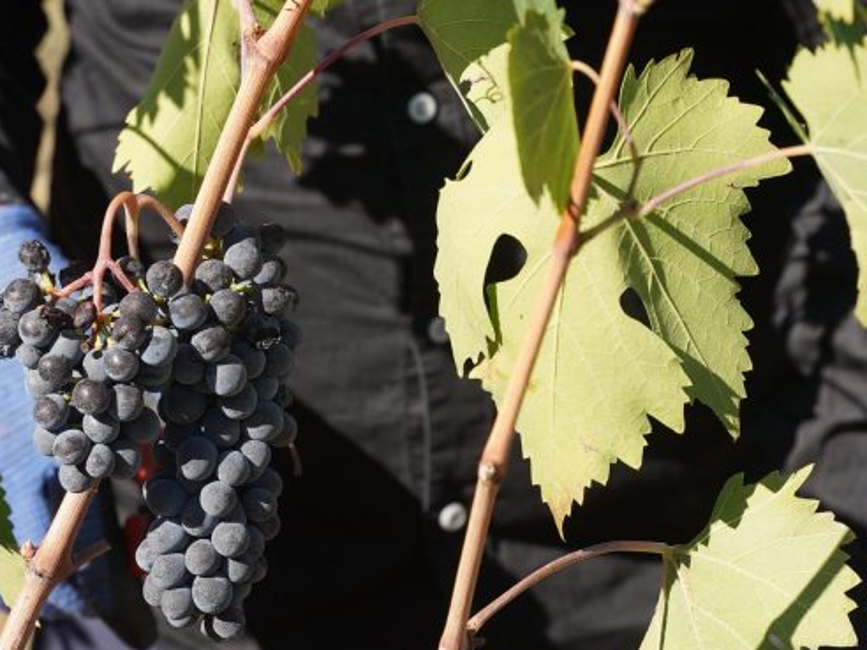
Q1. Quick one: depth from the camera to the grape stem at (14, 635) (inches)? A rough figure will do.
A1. 36 inches

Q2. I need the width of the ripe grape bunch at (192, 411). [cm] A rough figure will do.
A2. 10 centimetres

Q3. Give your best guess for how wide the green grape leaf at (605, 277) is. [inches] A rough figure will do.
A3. 5 inches

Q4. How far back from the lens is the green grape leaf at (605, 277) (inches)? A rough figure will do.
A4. 36 inches

